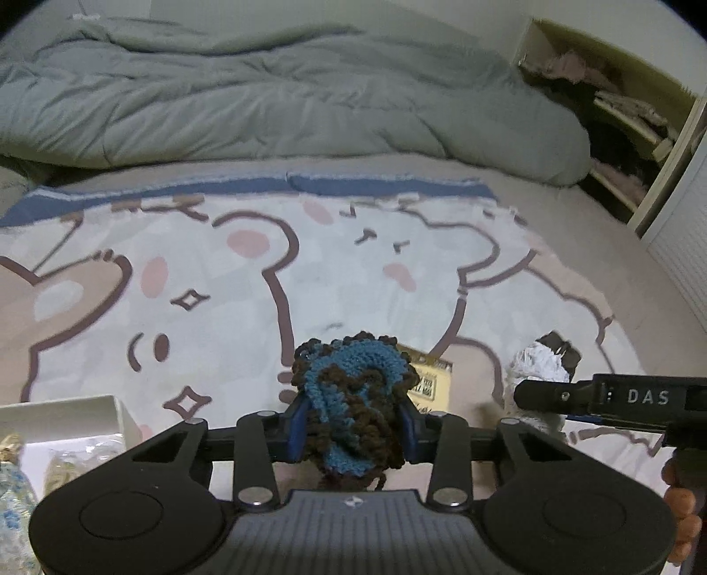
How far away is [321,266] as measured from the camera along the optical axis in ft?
1.100

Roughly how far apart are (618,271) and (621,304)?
15.5 centimetres

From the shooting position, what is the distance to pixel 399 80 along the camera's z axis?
0.612 metres

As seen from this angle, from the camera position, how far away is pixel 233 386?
23.2 cm

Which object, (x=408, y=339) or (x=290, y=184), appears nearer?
(x=408, y=339)

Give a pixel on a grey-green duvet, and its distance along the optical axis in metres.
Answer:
[265,97], 0.469 metres

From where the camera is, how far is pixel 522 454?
0.072 m

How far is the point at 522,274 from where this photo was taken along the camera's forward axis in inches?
16.55

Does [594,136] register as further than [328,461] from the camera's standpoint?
Yes

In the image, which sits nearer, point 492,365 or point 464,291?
point 492,365

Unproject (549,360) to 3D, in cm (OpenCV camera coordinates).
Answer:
(12.6, 2.4, 18.6)

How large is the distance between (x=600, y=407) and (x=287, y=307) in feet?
0.828

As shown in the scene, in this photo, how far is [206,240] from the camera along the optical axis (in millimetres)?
313

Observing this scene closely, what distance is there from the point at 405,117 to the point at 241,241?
0.485 m

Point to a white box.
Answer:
(66, 424)

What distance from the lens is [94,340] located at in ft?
0.719

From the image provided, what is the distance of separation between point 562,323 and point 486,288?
0.123 meters

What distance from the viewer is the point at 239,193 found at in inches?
14.83

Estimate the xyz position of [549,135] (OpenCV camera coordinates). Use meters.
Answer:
(0.614, -0.591, 0.777)
